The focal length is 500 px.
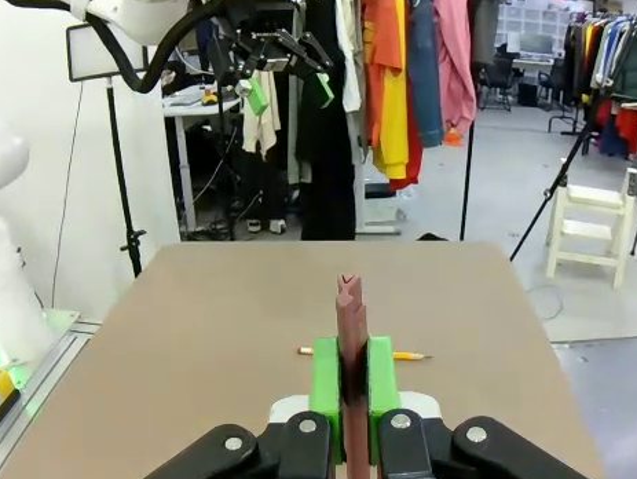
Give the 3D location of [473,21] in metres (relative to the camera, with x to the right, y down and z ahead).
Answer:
(0.574, -0.817, 1.687)

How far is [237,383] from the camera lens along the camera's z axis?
55.0 cm

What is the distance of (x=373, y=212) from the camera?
315.7cm

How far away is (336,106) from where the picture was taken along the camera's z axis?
1789 millimetres

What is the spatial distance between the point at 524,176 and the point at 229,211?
2.388 m

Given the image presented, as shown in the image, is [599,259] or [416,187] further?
[416,187]

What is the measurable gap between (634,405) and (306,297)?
1.621m

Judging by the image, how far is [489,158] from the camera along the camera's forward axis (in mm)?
4278

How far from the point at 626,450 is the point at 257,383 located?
1541mm

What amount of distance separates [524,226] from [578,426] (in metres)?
2.749

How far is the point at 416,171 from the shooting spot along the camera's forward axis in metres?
1.780

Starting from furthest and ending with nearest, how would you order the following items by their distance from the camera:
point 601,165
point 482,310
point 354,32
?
point 601,165 → point 354,32 → point 482,310

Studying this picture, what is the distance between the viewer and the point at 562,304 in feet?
7.444

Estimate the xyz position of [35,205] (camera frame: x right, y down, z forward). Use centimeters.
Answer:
(-95.7, -10.9, 150.1)

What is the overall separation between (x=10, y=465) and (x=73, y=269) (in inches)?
55.84

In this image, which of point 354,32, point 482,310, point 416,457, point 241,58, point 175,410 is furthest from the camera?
point 354,32

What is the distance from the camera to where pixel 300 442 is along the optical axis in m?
0.103

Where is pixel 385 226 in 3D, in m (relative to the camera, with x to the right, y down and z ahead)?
(0.408, -0.079, 3.017)

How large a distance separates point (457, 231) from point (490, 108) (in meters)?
3.733

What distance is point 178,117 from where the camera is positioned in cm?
280.1

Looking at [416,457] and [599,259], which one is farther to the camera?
[599,259]

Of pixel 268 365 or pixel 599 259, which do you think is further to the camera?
pixel 599 259

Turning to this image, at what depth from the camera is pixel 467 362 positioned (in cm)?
55.8
